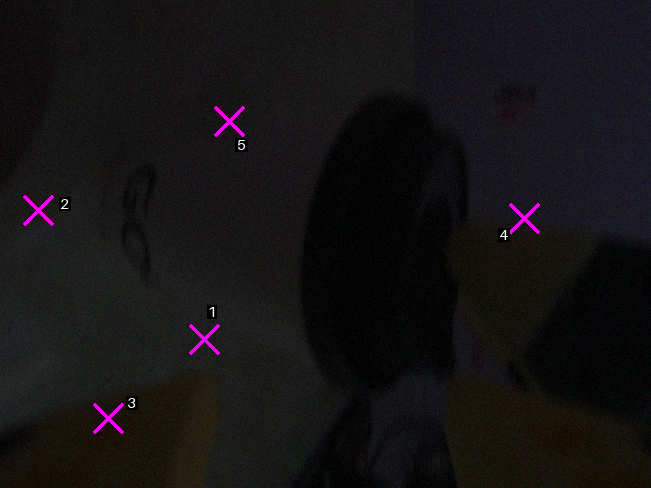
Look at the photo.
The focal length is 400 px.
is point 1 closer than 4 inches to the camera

No

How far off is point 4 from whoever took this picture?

18.8 inches

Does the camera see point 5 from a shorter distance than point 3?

No

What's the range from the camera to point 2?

5.3 inches

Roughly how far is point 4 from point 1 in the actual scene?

16.2 inches

